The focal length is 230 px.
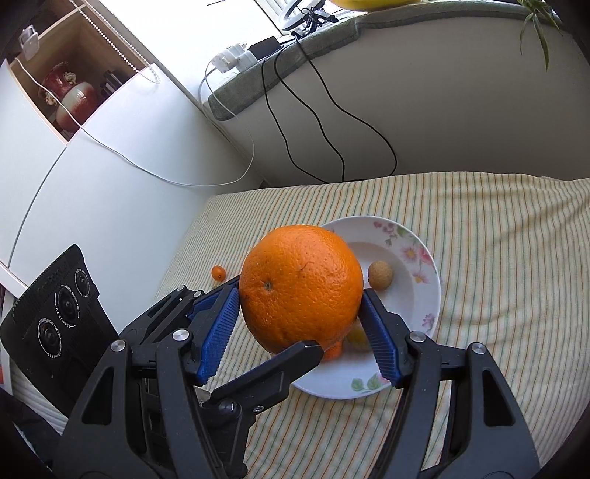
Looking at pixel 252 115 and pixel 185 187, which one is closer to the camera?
pixel 252 115

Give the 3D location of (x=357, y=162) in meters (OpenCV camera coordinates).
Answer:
(0.133, -0.153, 0.463)

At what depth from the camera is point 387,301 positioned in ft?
0.615

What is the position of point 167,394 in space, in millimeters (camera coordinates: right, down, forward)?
(-36, 45, 44)

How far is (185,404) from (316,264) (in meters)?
0.075

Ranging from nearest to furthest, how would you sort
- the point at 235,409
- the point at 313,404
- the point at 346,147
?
the point at 235,409
the point at 313,404
the point at 346,147

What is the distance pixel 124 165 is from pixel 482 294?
2.058ft

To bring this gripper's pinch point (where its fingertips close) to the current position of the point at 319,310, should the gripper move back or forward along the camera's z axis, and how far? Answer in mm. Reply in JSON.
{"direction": "back", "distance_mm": 38}

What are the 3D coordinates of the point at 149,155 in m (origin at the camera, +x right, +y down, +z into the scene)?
(-0.340, -0.181, 0.427)

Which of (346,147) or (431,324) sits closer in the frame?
(431,324)

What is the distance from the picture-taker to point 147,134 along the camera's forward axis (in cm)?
41.3

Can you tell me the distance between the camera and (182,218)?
51.1 cm

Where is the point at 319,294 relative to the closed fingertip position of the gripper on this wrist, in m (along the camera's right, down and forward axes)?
(0.009, -0.011, -0.037)

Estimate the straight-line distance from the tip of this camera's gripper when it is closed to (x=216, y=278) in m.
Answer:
0.245

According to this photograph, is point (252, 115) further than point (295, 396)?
Yes

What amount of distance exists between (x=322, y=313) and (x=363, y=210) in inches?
7.81

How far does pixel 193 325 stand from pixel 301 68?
0.396 m

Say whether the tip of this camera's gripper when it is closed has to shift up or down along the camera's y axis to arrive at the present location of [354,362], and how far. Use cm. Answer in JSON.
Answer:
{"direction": "down", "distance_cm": 7.3}

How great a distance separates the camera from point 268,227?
349 millimetres

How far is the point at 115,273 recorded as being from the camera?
0.378 m

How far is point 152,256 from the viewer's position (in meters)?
0.454

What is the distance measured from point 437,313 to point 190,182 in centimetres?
56.5

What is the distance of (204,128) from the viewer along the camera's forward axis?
0.528 m

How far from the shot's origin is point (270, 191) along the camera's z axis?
1.308ft

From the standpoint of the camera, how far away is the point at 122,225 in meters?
0.392

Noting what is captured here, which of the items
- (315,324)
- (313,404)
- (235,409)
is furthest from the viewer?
(313,404)

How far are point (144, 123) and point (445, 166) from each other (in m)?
0.671
